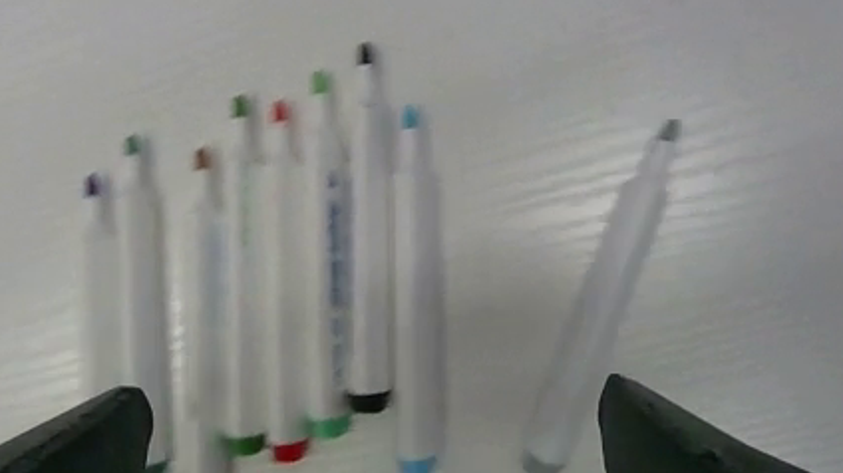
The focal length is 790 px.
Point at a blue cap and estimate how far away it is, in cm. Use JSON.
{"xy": [410, 468], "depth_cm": 24.2}
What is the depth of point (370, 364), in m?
0.238
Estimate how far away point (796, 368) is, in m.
0.223
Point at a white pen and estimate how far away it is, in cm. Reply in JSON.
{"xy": [579, 372], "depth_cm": 23.2}
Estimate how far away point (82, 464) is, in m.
0.118
